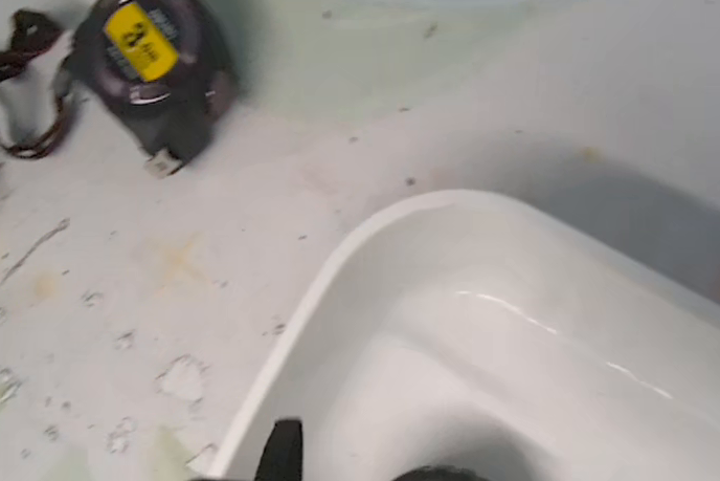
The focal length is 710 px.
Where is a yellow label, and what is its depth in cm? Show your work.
Location: (144, 45)
Edges: (116, 12), (167, 73)
Size in the image = sqrt((167 - 116)^2 + (73 - 12)^2) = 80 px
True size ≈ 3.3 cm
Depth = focal length * true size / size in the image = 710 * 3.3 / 80 = 29.3 cm
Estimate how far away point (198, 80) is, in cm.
28.3
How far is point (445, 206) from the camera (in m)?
0.23
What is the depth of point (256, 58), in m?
0.32
